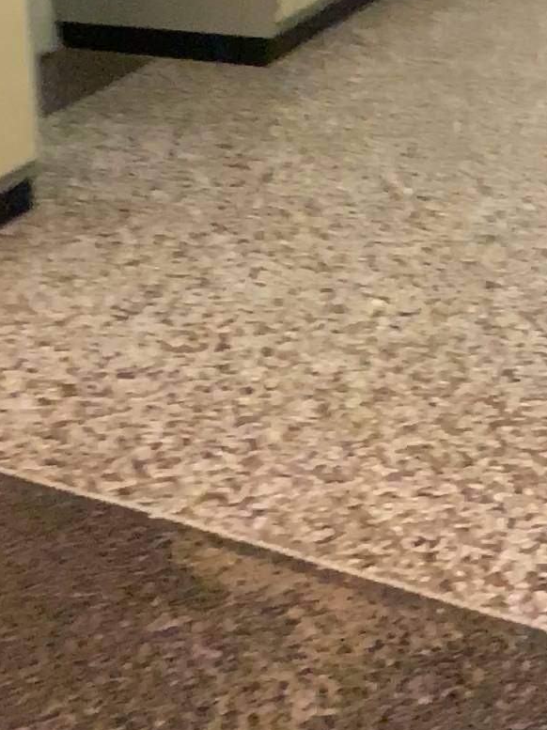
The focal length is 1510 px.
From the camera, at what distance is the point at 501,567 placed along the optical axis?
2.43 meters

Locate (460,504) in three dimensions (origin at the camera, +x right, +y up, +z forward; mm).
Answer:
(315, -233, 2596)

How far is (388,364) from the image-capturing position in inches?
119

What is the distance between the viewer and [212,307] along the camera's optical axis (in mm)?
3266

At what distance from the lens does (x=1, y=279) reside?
3.38 metres

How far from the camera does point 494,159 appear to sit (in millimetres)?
4053

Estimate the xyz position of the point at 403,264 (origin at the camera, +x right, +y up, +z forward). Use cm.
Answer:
(30, 23, 345)

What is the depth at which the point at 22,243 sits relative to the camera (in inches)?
140

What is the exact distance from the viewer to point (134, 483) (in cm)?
266

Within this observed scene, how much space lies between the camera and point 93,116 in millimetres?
4386

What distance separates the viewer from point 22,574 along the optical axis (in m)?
2.41
